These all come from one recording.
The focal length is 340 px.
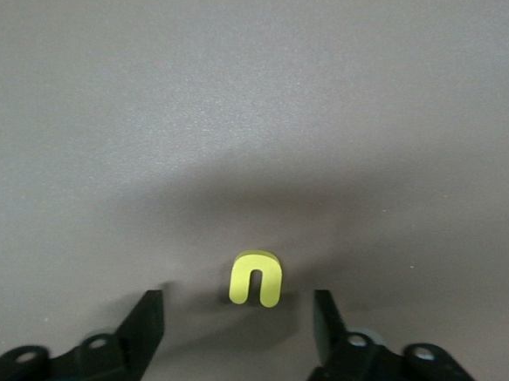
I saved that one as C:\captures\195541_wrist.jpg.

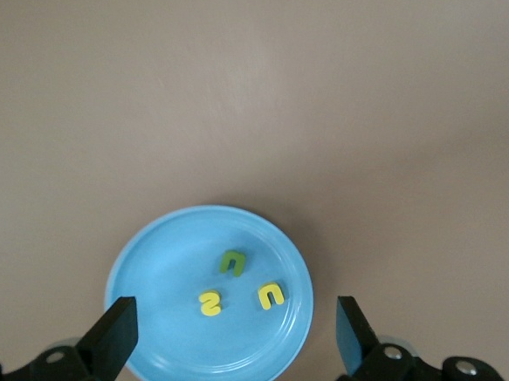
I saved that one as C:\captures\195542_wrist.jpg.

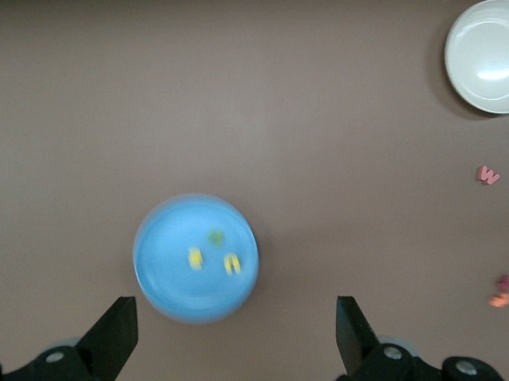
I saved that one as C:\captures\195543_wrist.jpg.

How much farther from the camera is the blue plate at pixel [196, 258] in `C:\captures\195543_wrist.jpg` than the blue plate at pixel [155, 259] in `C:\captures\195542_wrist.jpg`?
22.8 cm.
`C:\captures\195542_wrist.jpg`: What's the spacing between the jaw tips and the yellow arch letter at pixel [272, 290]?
18.8 cm.
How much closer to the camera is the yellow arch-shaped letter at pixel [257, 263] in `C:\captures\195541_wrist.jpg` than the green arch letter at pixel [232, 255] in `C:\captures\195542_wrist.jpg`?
18.2 cm.
